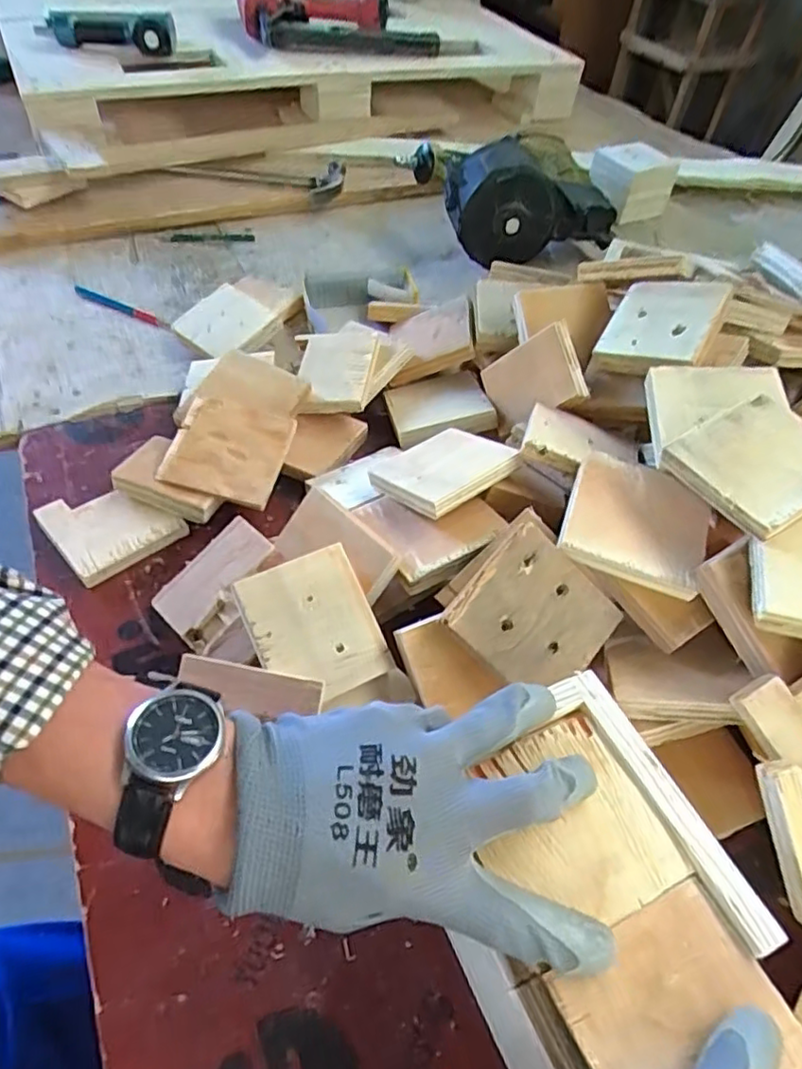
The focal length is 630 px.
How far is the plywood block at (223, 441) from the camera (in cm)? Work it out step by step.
Edges: (264, 361), (211, 496)
True size across the line of sight ≈ 12.3 cm
Size in the image = sqrt((264 - 211)^2 + (496 - 361)^2) = 145 px
Distance = focal length * true size / size in the image = 630 * 12.3 / 145 = 53.4 cm
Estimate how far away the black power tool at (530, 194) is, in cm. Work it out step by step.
Edges: (445, 210), (615, 210)
True size across the line of sight ≈ 22.4 cm
Size in the image = 615 - 445 = 170 px
Distance = focal length * true size / size in the image = 630 * 22.4 / 170 = 83.0 cm
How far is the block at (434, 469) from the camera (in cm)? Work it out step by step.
Edges: (369, 474), (518, 452)
True size across the line of sight ≈ 11.8 cm
Size in the image = sqrt((518 - 369)^2 + (474 - 452)^2) = 151 px
Distance = focal length * true size / size in the image = 630 * 11.8 / 151 = 49.2 cm
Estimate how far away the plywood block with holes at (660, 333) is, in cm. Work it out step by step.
Edges: (590, 365), (731, 286)
True size across the line of sight ≈ 13.4 cm
Size in the image = sqrt((731 - 590)^2 + (365 - 286)^2) = 162 px
Distance = focal length * true size / size in the image = 630 * 13.4 / 162 = 52.1 cm
